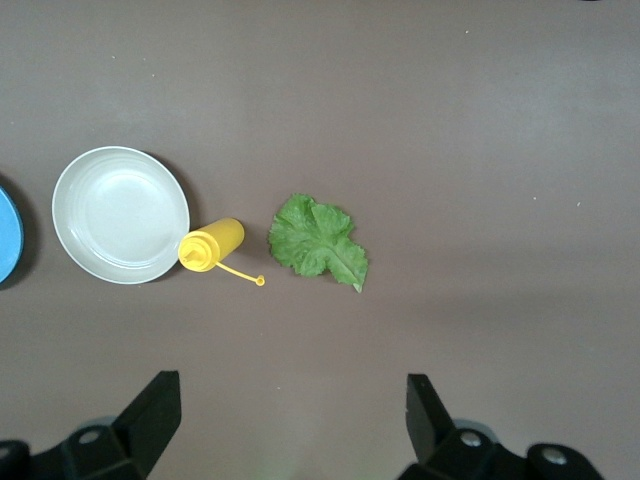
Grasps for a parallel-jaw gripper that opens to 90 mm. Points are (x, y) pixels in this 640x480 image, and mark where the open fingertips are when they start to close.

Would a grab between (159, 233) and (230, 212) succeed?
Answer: No

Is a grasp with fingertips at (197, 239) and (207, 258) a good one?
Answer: No

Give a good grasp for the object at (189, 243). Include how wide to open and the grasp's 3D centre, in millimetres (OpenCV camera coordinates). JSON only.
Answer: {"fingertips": [[187, 224], [221, 271]], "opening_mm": 67, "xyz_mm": [-138, 7, 452]}

